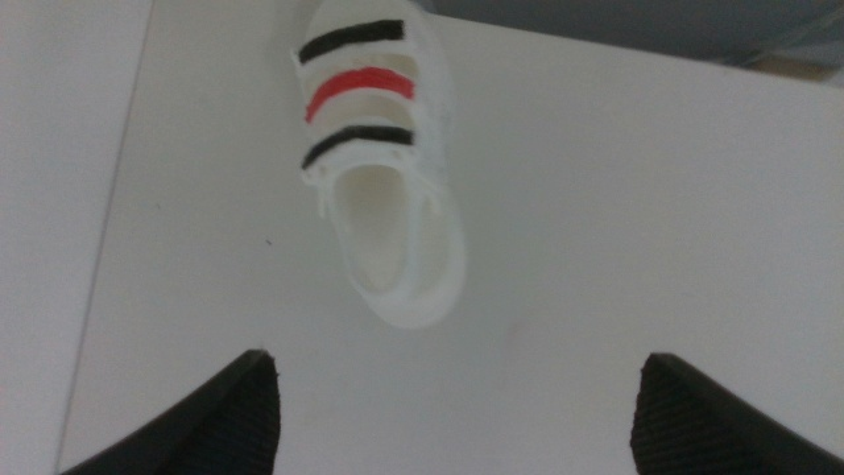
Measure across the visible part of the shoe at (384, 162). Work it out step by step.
Physical size ≈ 5.3 cm
Edge pixels: (300, 171), (445, 157)
Apparent size = √((445 - 300)² + (171 - 157)²) = 146 px
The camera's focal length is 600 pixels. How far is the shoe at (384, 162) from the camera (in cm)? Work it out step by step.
Depth = focal length · physical size / apparent size = 600 · 5.3 / 146 = 21.8 cm
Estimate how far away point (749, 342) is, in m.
0.226
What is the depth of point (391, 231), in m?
0.220
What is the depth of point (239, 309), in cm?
27.7
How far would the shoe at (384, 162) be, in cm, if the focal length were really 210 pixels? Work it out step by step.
Depth = focal length · physical size / apparent size = 210 · 5.3 / 146 = 7.6 cm
